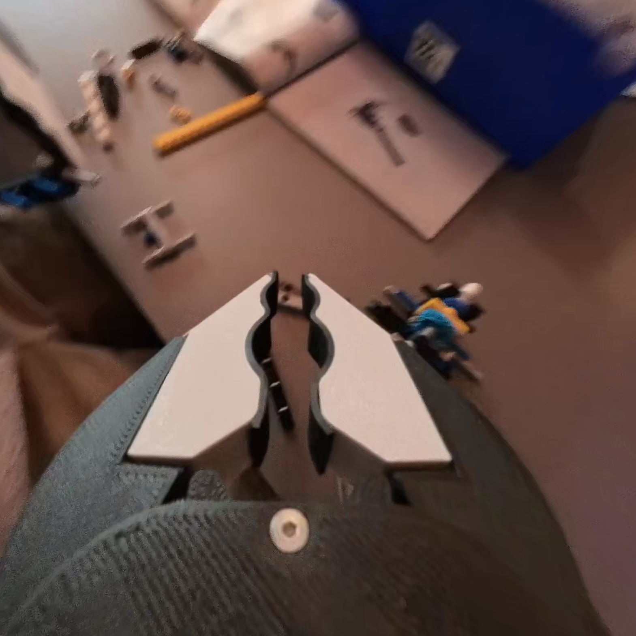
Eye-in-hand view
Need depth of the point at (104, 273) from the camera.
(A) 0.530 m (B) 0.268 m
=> (B) 0.268 m
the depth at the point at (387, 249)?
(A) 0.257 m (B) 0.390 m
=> (A) 0.257 m
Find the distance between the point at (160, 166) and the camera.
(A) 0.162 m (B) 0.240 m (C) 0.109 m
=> (B) 0.240 m
